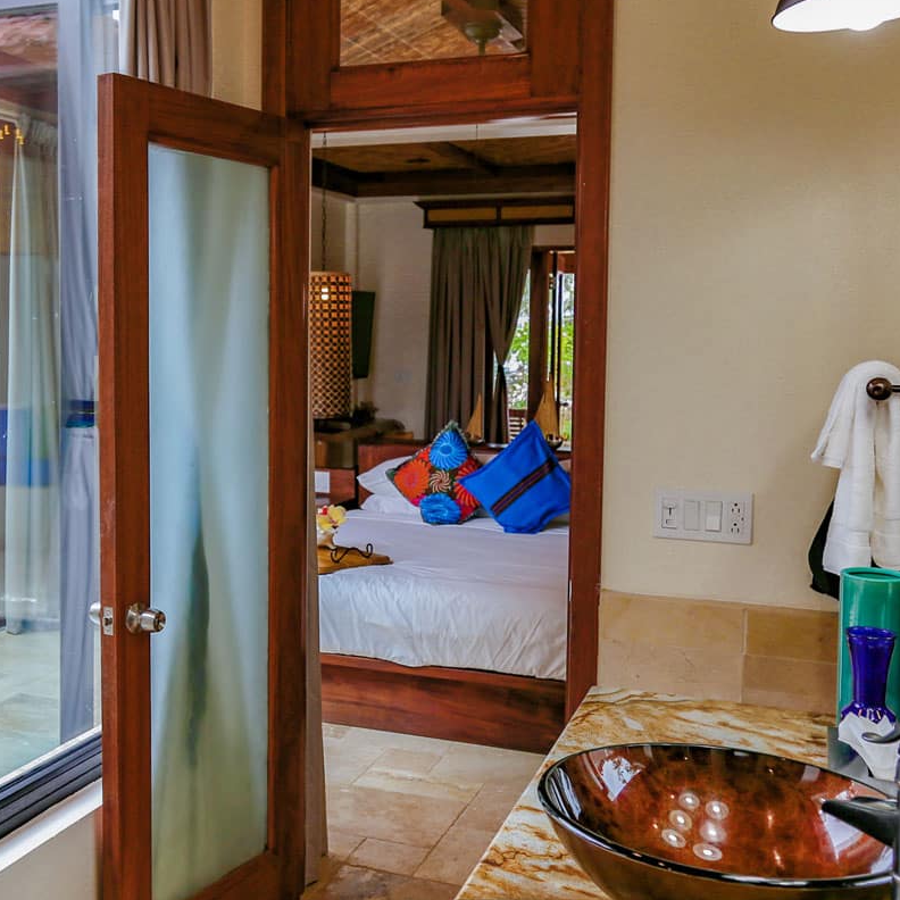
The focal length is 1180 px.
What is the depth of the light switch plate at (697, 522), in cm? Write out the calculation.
Endpoints: (654, 518), (752, 520)
Real span ≈ 23.0 cm
Span in pixels = √((752 - 654)² + (520 - 518)²) = 98 px
Distance from the camera = focal length · real span / span in pixels = 1180 · 23.0 / 98 = 276.9 cm
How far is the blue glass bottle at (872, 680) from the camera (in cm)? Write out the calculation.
Endpoints: (877, 627), (871, 720)
Real span ≈ 12.9 cm
Span in pixels = √((877 - 871)² + (720 - 627)²) = 93 px
Distance from the camera = focal length · real span / span in pixels = 1180 · 12.9 / 93 = 163.7 cm
